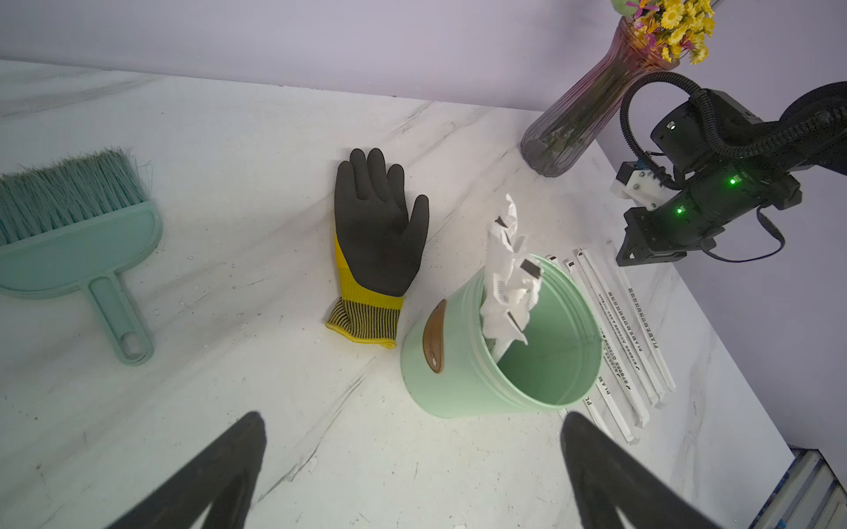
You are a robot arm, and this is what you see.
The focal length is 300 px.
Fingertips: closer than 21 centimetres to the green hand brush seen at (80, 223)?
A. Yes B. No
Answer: B
